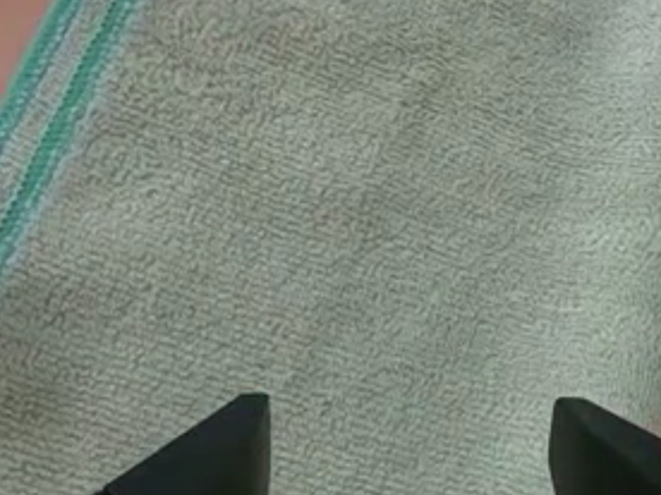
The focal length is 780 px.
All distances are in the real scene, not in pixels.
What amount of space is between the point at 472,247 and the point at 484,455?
0.056m

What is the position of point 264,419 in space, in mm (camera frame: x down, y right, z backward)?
(22, -8, -98)

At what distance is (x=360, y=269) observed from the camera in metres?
0.204

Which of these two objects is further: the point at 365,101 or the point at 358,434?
the point at 365,101

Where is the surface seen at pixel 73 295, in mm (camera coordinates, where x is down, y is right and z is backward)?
(12, -61, -185)

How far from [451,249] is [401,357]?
34 mm

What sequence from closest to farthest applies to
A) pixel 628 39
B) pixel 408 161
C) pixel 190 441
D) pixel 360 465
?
pixel 190 441 < pixel 360 465 < pixel 408 161 < pixel 628 39

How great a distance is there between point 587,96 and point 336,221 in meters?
0.091

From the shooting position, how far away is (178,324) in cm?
18.9

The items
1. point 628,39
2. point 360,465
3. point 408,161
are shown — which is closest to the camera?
point 360,465

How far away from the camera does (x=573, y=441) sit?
0.092 meters

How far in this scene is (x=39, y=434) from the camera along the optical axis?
0.174 m

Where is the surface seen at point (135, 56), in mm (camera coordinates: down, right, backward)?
(-50, -51, -207)

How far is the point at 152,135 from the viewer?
0.202m

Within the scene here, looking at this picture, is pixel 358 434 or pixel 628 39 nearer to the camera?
pixel 358 434

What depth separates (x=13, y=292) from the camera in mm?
182

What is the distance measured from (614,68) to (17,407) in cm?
19.6

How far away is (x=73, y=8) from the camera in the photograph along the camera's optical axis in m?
0.208

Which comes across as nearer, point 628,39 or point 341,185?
point 341,185

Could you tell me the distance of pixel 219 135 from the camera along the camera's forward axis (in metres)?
0.206

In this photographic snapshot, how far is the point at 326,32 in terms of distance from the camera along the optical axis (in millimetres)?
223

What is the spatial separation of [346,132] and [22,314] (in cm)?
9.5

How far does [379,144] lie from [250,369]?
72 millimetres
